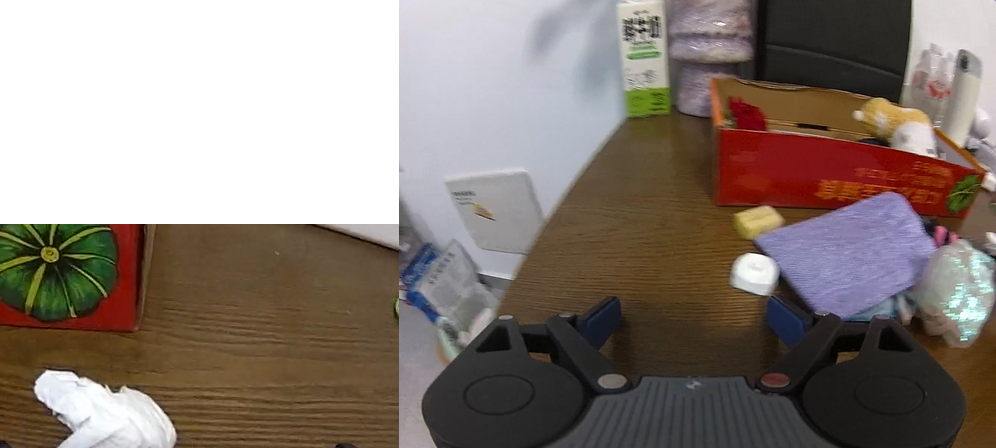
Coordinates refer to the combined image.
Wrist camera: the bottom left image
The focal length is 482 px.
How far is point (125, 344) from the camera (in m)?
0.21
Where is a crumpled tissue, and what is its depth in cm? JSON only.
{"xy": [108, 422], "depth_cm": 14.5}
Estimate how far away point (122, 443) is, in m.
0.14
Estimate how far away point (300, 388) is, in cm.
19.8
